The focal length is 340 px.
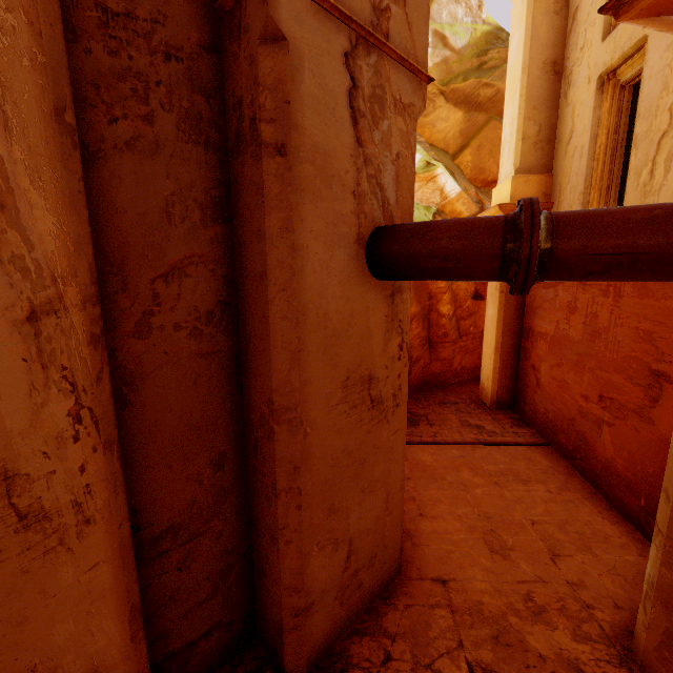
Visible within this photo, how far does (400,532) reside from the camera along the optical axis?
13.9ft

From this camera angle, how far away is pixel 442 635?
3625mm

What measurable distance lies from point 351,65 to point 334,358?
2398 millimetres

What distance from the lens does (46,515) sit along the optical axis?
1916 mm

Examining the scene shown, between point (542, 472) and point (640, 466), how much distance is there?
1780mm

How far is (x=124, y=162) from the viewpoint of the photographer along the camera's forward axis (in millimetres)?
2262

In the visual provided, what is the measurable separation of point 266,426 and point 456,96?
18300 mm

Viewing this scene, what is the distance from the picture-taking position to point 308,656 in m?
3.28

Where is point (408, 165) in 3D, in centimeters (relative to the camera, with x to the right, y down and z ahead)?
(73, -173, 340)

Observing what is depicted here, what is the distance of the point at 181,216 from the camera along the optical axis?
2.55 m

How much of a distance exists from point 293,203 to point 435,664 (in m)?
4.54

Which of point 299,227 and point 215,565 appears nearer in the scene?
point 299,227

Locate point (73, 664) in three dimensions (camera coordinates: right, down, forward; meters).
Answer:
(-1.65, 2.05, 2.10)

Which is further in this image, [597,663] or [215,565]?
[597,663]

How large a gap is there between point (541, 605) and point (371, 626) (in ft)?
6.64

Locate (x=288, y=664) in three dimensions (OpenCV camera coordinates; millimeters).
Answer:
(-462, 3166, 3252)

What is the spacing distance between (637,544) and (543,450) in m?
2.60

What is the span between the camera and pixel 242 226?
2732mm

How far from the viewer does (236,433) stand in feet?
10.2

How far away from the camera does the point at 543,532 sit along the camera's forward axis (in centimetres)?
505

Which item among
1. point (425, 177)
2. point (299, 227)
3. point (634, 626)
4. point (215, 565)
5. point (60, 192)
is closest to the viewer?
point (60, 192)

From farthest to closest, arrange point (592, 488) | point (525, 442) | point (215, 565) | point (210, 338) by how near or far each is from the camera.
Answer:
point (525, 442)
point (592, 488)
point (215, 565)
point (210, 338)

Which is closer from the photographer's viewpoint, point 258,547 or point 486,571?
point 258,547
